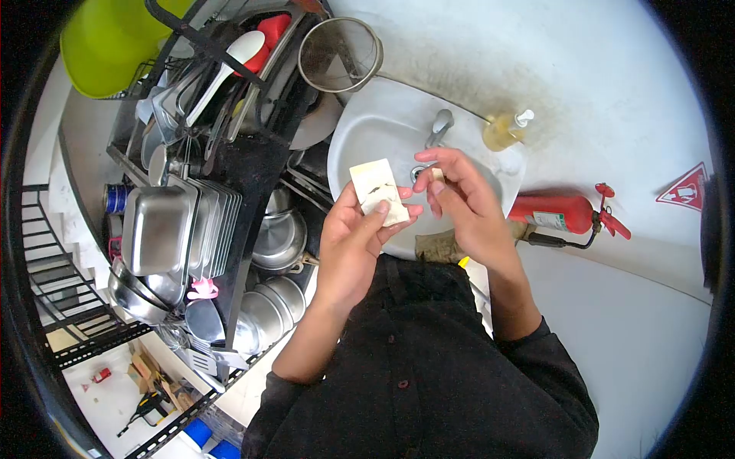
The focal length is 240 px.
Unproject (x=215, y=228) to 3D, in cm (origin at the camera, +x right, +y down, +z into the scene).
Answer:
(-26.9, -1.0, 37.8)

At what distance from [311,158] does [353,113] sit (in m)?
0.360

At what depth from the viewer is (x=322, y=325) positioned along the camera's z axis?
24.8 centimetres

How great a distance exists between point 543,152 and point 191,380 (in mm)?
3748

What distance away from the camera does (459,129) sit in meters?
0.531

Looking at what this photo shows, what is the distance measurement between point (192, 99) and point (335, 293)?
37.6cm

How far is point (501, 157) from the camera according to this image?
517 mm

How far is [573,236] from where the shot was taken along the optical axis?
1.557ft

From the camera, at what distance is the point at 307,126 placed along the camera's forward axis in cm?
83.7

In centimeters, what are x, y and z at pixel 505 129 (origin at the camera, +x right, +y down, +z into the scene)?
(32.6, -23.5, 41.6)

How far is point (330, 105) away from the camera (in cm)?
77.9

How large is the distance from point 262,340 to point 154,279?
1.409ft

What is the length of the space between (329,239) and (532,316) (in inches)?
11.32

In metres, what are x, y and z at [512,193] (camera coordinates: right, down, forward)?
(0.400, -0.105, 0.517)

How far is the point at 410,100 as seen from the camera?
563 millimetres

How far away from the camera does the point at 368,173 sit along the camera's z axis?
9.06 inches

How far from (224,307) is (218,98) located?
428 mm

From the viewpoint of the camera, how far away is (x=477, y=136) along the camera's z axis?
519 millimetres
